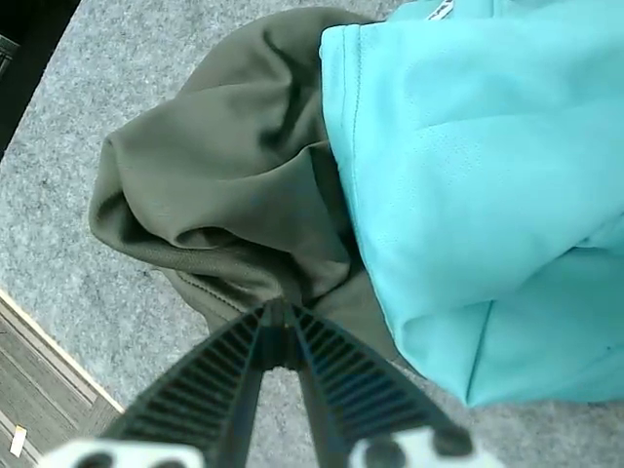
Work out how far the surface at <228, 357> is from the camera's viewpoint.
About 0.102m
How far off is the olive shirt near <214, 175> from whoever took this picture?
About 0.182m
Along the viewing direction, how far away is the teal shirt near <487, 175>?
About 0.173m
What depth does the camera see the surface at <497, 324> at?
About 0.195m
Any idea how far the surface at <597, 273> is from the teal shirt near <487, 175>?
About 0.066m
The surface at <597, 273> — depth?
About 0.186m
What's the z-distance of the surface at <210, 189> from the camera?
About 0.166m
If you measured from the camera, would the surface at <345, 250> or the surface at <81, 28> be closer?
The surface at <345, 250>
